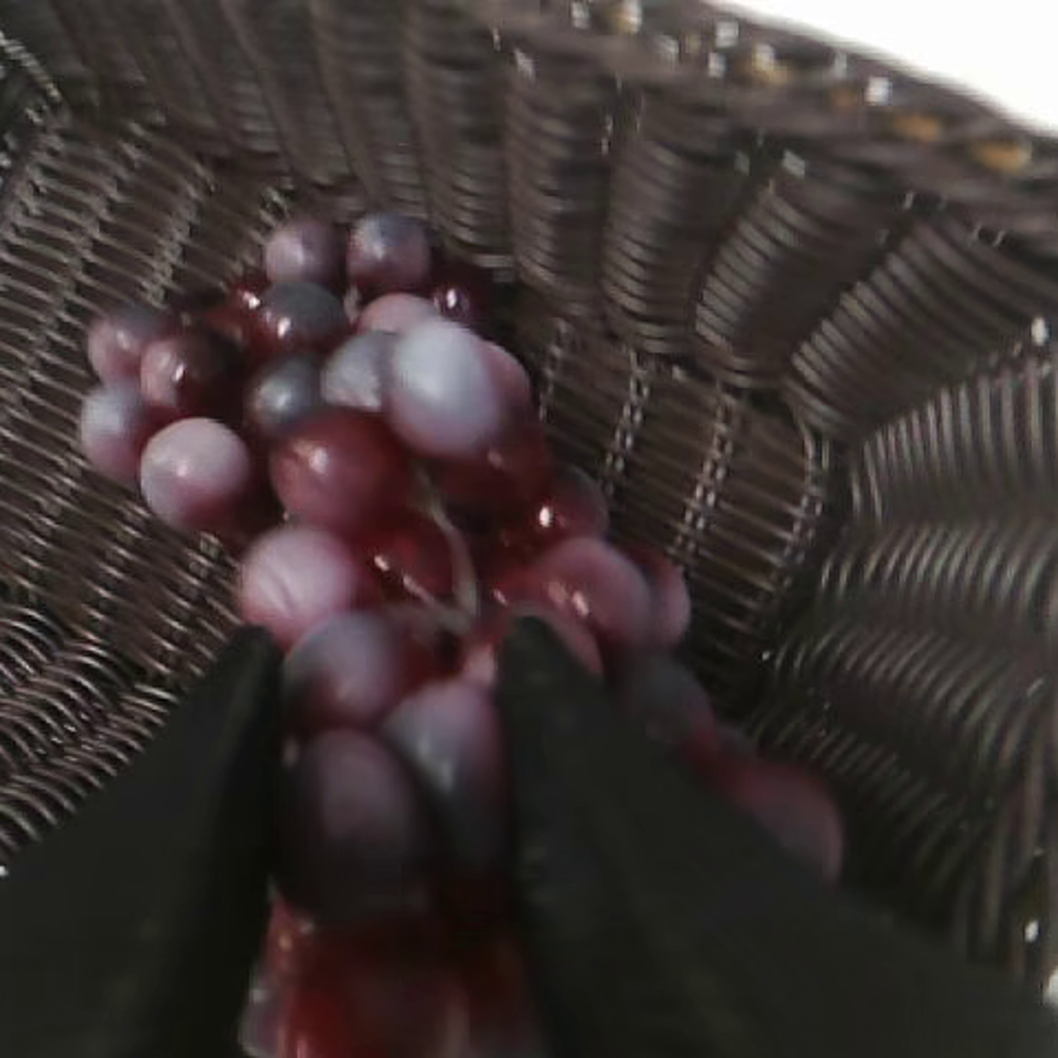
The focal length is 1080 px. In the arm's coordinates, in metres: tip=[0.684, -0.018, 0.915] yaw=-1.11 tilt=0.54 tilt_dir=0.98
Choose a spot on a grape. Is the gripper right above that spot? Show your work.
Grape: at (351, 814)
Where the gripper would land: (393, 715)
Offset right in the picture ≈ 0.001 m
Offset up in the picture ≈ -0.006 m
Picture right, in the arm's axes = (cos(yaw), sin(yaw)) = (cos(-1.11), sin(-1.11)) = (0.445, -0.896)
Picture up, in the arm's axes = (-sin(yaw), cos(yaw)) = (0.896, 0.445)
Move = offset right × picture right + offset up × picture up = 0.001 × (0.445, -0.896) + (-0.006) × (0.896, 0.445) = (-0.005, -0.004) m
New position = tip + move = (0.684, -0.018) + (-0.005, -0.004) = (0.679, -0.022) m
Length of the move = √((-0.005)² + (-0.004)²) = 0.006 m
Lined up (within 0.02 m)? 0.006 < 0.02, so yes
